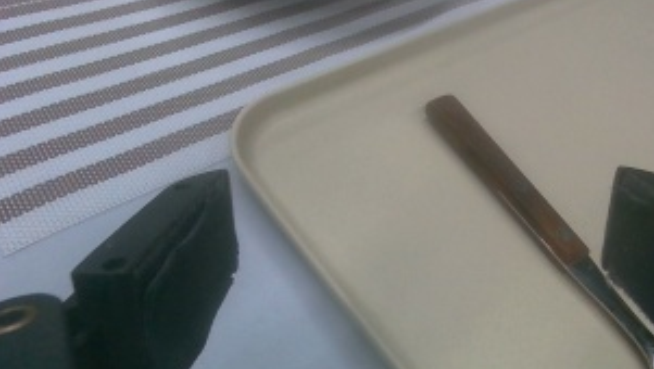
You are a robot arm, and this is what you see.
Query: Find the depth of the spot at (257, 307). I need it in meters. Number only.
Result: 0.173
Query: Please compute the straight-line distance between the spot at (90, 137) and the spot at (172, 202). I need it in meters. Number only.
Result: 0.155
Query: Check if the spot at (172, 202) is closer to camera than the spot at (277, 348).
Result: Yep.
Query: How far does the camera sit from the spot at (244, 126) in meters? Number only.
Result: 0.212
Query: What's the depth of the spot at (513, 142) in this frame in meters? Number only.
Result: 0.226
